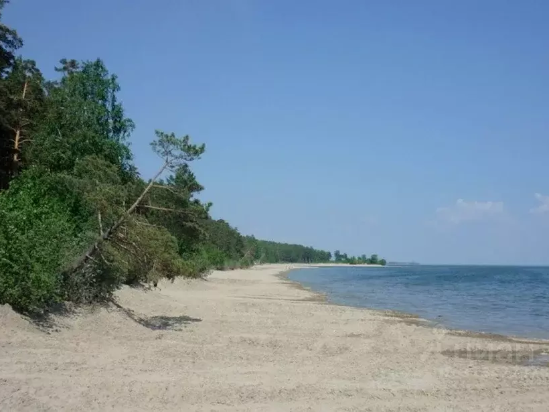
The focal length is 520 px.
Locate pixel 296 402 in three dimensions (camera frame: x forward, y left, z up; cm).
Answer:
(1054, -45, -397)

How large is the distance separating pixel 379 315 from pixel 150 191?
1609 cm

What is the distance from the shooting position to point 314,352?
53.8 ft

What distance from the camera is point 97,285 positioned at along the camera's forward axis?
766 inches

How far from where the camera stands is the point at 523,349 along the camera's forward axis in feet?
63.8

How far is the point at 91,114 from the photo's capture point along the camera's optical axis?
28529mm

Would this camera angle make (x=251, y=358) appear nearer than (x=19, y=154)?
Yes

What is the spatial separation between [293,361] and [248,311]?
13.5 m

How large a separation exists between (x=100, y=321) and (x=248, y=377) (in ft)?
25.4

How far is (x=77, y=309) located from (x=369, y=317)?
617 inches

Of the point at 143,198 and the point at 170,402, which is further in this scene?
the point at 143,198

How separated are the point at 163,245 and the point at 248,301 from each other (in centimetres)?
1705

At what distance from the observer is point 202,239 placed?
23760 mm

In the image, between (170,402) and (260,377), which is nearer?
(170,402)

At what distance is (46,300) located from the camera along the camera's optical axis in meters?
16.8

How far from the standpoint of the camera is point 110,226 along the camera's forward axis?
18497mm

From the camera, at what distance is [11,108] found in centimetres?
2647

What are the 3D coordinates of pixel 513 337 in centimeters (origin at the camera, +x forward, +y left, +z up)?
(2334, -1057, -580)

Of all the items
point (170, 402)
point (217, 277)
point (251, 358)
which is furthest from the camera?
point (217, 277)

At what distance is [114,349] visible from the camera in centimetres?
1441

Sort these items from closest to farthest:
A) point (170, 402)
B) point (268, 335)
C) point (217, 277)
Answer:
1. point (170, 402)
2. point (268, 335)
3. point (217, 277)

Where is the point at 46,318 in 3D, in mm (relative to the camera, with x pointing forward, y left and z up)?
(16093, 7094, -3500)

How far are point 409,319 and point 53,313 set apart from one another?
63.1 feet
